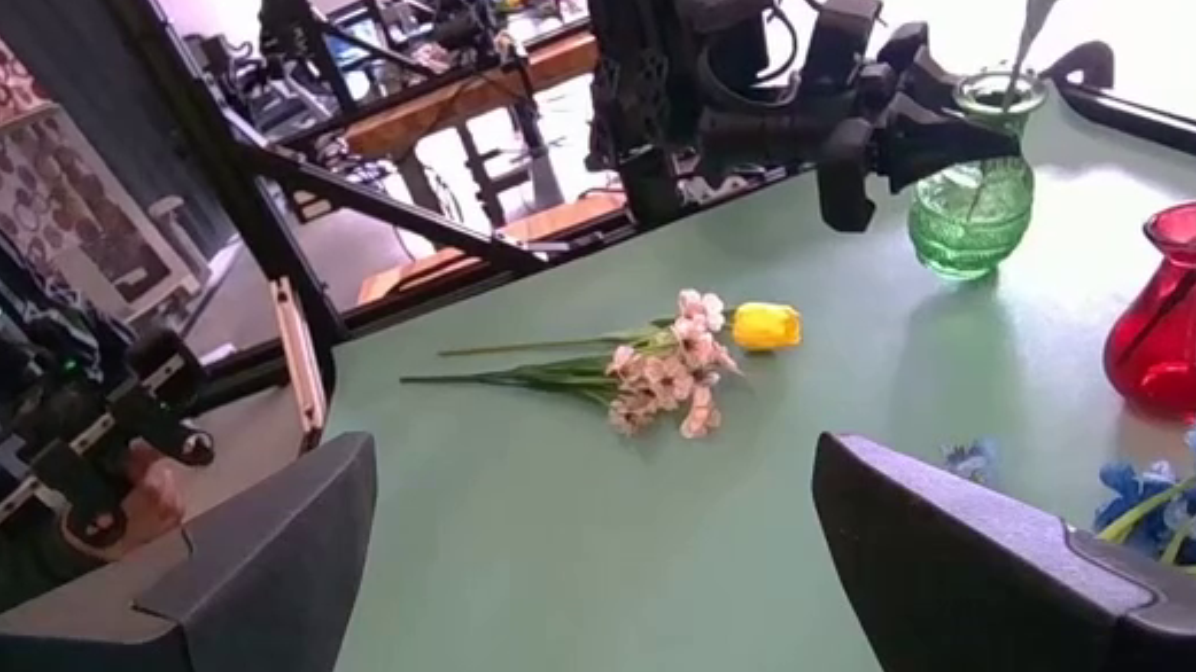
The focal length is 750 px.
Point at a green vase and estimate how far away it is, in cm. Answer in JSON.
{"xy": [972, 200], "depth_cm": 47.5}
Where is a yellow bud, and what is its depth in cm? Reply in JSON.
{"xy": [767, 324], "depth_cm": 52.0}
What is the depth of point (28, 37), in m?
3.435
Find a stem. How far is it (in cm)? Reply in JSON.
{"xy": [1135, 512], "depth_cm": 27.1}
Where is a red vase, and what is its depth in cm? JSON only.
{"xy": [1192, 358], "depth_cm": 35.7}
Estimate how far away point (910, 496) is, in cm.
8.5
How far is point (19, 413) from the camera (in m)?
0.430
